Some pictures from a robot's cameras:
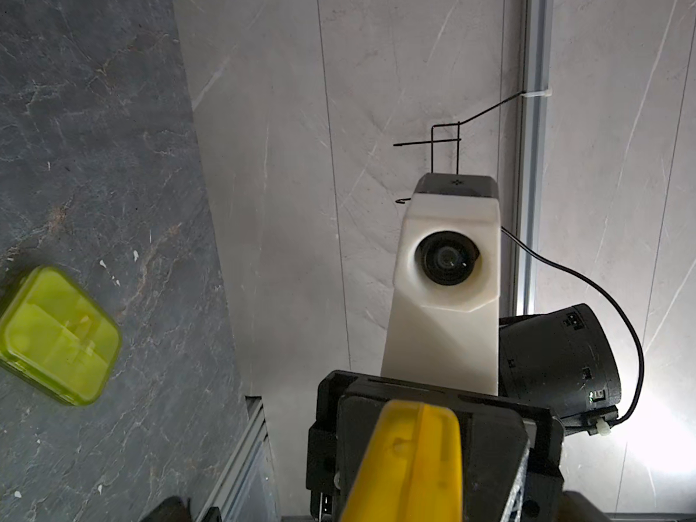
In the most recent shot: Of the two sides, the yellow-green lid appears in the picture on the left.
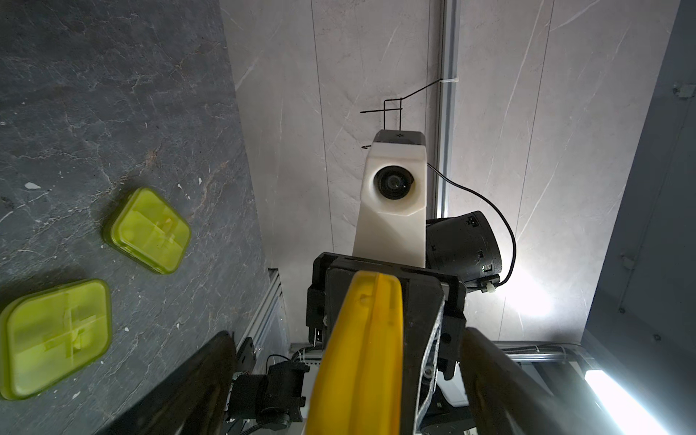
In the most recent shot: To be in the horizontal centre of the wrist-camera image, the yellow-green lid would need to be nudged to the right.
